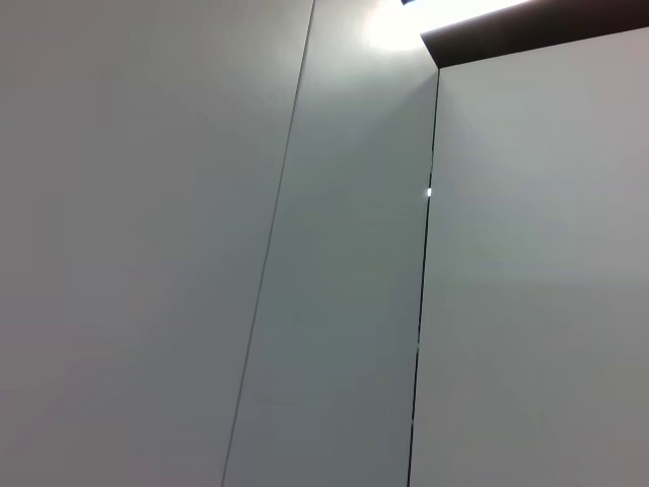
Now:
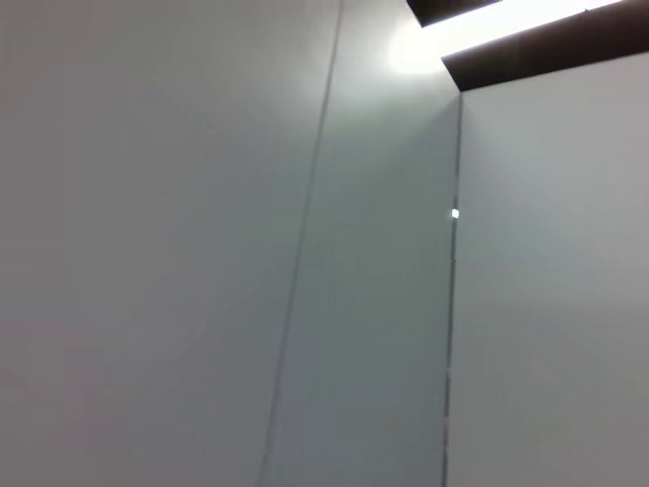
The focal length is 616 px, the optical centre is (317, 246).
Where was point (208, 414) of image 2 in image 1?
[176, 390]
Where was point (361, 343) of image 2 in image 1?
[333, 320]
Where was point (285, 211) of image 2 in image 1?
[258, 186]
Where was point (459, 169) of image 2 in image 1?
[435, 148]
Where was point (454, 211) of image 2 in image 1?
[429, 190]
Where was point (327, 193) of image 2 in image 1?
[301, 168]
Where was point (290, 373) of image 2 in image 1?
[260, 350]
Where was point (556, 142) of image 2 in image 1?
[531, 123]
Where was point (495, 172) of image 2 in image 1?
[470, 152]
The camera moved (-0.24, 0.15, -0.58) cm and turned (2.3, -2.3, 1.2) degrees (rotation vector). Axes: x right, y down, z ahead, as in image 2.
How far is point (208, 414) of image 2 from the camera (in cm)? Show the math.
Same point in image 1: (176, 390)
Lens distortion: small
Without the rotation = (176, 390) rotated by (-2.3, 2.3, -1.2) degrees = (204, 418)
Shift in x = 204 - 208 = -4 px, too small to triangulate
Depth by eye ≈ 50.5 cm
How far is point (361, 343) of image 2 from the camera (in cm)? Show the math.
Same point in image 1: (333, 320)
Lens distortion: small
Without the rotation = (333, 320) rotated by (-2.3, 2.3, -1.2) degrees = (360, 345)
Shift in y = 345 - 343 = 2 px, too small to triangulate
Depth by eye ≈ 71.6 cm
